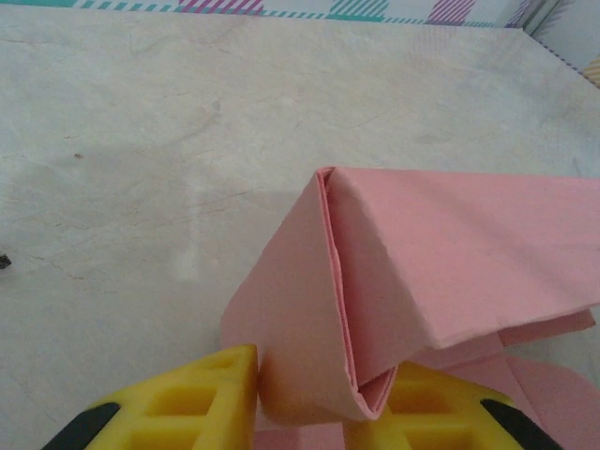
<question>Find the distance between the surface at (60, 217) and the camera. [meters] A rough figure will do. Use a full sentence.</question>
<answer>Seen from the camera, the surface at (60, 217) lies at a depth of 0.17 m.</answer>
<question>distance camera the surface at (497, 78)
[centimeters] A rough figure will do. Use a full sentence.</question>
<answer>The z-distance from the camera to the surface at (497, 78) is 43 cm.</answer>
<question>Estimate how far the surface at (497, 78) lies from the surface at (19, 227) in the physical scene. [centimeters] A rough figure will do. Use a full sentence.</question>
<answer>A string stretched from the surface at (19, 227) to the surface at (497, 78) would measure 48 cm.</answer>
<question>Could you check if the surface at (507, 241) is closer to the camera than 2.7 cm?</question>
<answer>no</answer>
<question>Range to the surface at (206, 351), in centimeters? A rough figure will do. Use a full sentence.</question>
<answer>The surface at (206, 351) appears at a camera distance of 15 cm.</answer>
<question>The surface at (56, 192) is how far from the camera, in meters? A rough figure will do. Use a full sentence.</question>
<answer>Relative to the camera, the surface at (56, 192) sits at a depth of 0.18 m.</answer>
